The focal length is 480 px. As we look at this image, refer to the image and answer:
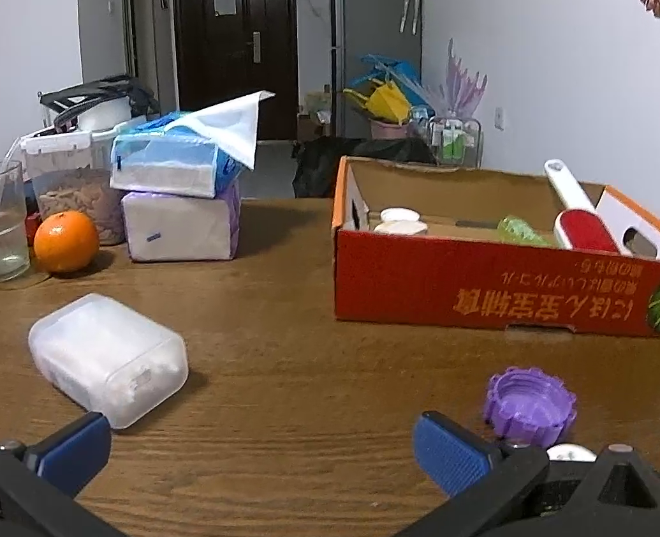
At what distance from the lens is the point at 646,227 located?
1.365ft

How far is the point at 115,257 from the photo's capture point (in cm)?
43.9

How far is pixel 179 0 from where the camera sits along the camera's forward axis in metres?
3.927

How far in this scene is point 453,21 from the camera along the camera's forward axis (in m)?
2.201

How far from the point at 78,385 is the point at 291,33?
4.629m

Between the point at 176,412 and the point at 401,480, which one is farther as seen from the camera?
the point at 176,412

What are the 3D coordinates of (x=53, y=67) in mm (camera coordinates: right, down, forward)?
(-1481, -1154, 2160)

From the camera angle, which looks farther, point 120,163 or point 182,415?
point 120,163

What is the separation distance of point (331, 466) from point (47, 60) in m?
2.760

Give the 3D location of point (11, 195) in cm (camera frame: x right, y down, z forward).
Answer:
(-29.7, -7.5, 37.6)

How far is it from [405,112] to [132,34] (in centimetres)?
227.6

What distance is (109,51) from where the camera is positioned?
8.631 feet

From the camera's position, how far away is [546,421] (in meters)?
0.238

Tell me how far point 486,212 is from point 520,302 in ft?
0.742

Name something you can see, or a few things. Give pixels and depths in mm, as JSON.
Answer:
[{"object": "open red cardboard box", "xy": [515, 288], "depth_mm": 325}, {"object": "purple ridged cap", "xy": [531, 403], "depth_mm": 256}, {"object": "frosted white plastic case", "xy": [107, 358], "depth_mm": 236}, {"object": "red-and-white lint brush", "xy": [579, 221], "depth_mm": 415}]

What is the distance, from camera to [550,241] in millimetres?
512

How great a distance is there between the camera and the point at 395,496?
0.209m

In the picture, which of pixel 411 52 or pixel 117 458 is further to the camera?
pixel 411 52
